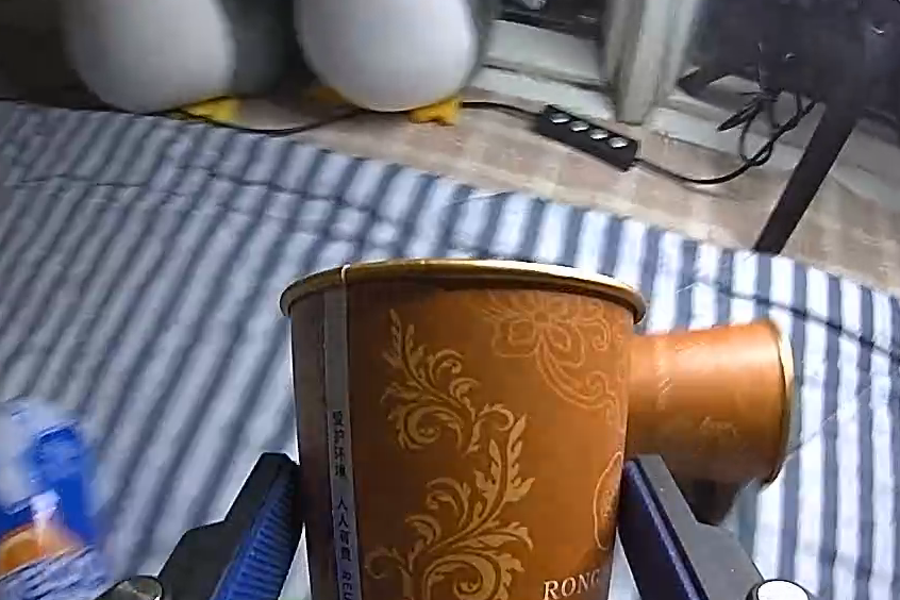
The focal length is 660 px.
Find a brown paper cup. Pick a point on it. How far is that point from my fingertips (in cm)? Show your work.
Where the fingertips would meet: pixel (463, 479), depth ≈ 12.9 cm
Brown paper cup: pixel (456, 392), depth ≈ 8.8 cm
Ahead = object depth - fingertip depth = 8.8 - 12.9 = -4.1 cm
Right of the fingertips ≈ -0.1 cm
Down from the fingertips ≈ -2.4 cm
Distance = √(ahead² + right² + down²) = √((-4.1)² + (-0.1)² + (-2.4)²) = 4.8 cm
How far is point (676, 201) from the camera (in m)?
0.380
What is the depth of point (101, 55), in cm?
37.5
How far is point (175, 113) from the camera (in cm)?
41.3
